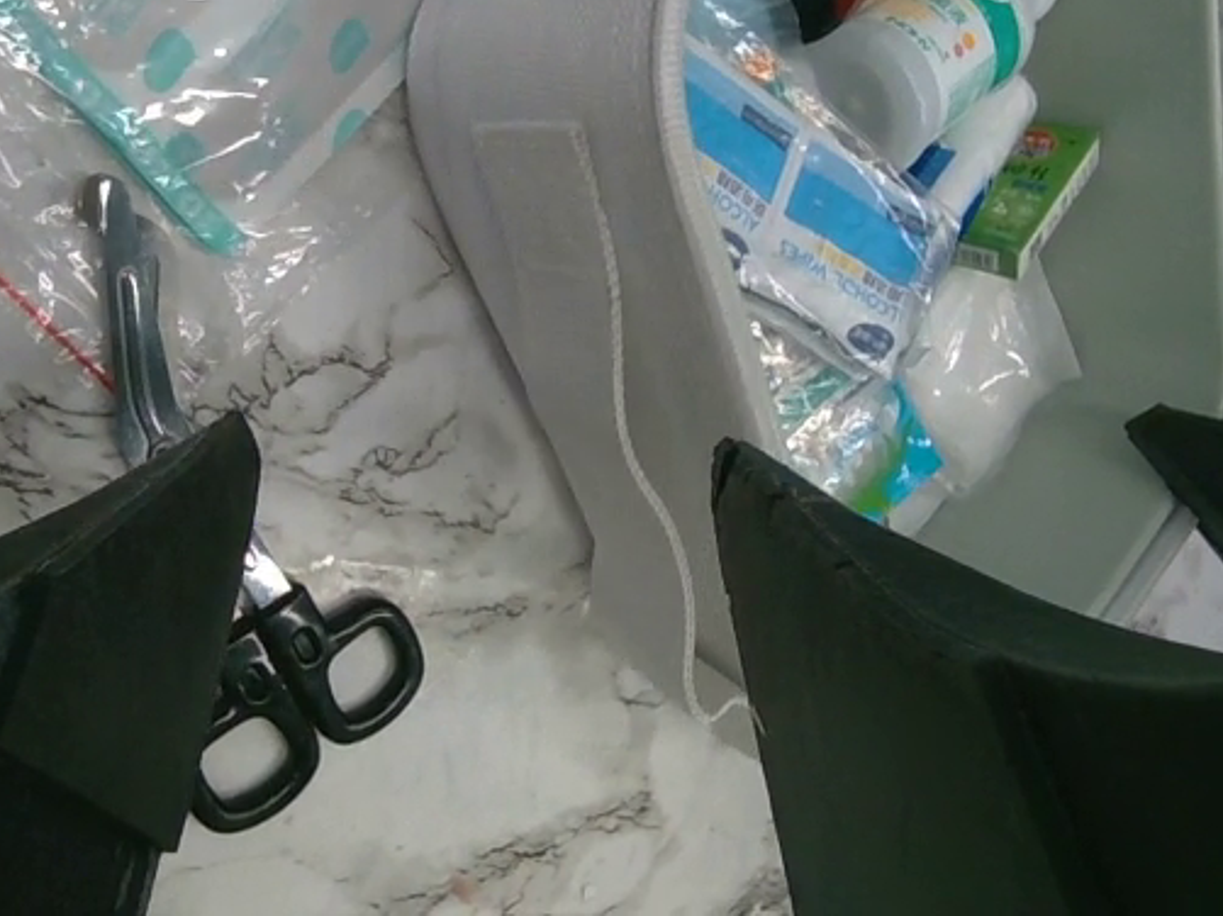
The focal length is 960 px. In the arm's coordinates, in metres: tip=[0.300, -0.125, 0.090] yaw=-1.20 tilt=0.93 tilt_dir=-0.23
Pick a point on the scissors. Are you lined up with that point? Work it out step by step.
Scissors: at (288, 641)
Spot straight below the gripper: (278, 390)
Gap right in the image ≈ -0.001 m
Gap up in the image ≈ -0.058 m
Image right, in the arm's axes = (cos(yaw), sin(yaw)) = (cos(-1.20), sin(-1.20)) = (0.362, -0.932)
Image up, in the arm's axes = (-sin(yaw), cos(yaw)) = (0.932, 0.362)
Move = gap right * image right + gap up * image up = -0.001 * (0.362, -0.932) + (-0.058) * (0.932, 0.362) = (-0.054, -0.020) m
Goal = tip + move = (0.300, -0.125) + (-0.054, -0.020) = (0.246, -0.145) m
Length of the move = sqrt((-0.054)^2 + (-0.020)^2) = 0.058 m
Lined up (within 0.02 m)? 0.058 >= 0.02, so no
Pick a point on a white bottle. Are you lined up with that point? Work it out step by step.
White bottle: at (905, 69)
Spot straight below the gripper: (278, 390)
Gap right in the image ≈ 0.149 m
Gap up in the image ≈ 0.073 m
Image right, in the arm's axes = (cos(yaw), sin(yaw)) = (cos(-1.20), sin(-1.20)) = (0.362, -0.932)
Image up, in the arm's axes = (-sin(yaw), cos(yaw)) = (0.932, 0.362)
Move = gap right * image right + gap up * image up = 0.149 * (0.362, -0.932) + 0.073 * (0.932, 0.362) = (0.122, -0.112) m
Goal = tip + move = (0.300, -0.125) + (0.122, -0.112) = (0.422, -0.237) m
Length of the move = sqrt(0.122^2 + (-0.112)^2) = 0.166 m
Lined up (within 0.02 m)? 0.166 >= 0.02, so no
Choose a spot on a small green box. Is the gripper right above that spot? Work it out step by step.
Small green box: at (1051, 166)
Spot straight below the gripper: (278, 390)
Gap right in the image ≈ 0.243 m
Gap up in the image ≈ 0.051 m
Image right, in the arm's axes = (cos(yaw), sin(yaw)) = (cos(-1.20), sin(-1.20)) = (0.362, -0.932)
Image up, in the arm's axes = (-sin(yaw), cos(yaw)) = (0.932, 0.362)
Move = gap right * image right + gap up * image up = 0.243 * (0.362, -0.932) + 0.051 * (0.932, 0.362) = (0.135, -0.208) m
Goal = tip + move = (0.300, -0.125) + (0.135, -0.208) = (0.435, -0.333) m
Length of the move = sqrt(0.135^2 + (-0.208)^2) = 0.248 m
Lined up (within 0.02 m)? 0.248 >= 0.02, so no
